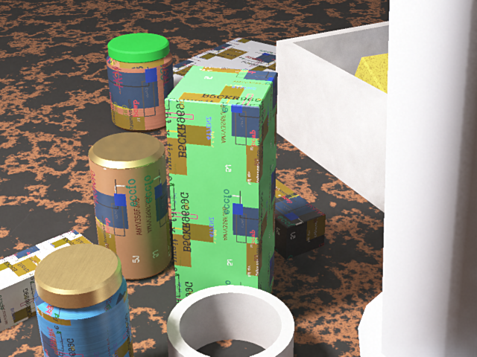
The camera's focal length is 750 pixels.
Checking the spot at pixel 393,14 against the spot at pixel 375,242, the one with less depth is the spot at pixel 393,14.
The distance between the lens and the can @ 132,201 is 0.636 m.
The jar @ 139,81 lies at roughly 0.918 m from the camera.
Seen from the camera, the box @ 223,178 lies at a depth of 0.550 m.
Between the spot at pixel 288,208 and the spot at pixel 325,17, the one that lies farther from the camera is the spot at pixel 325,17.
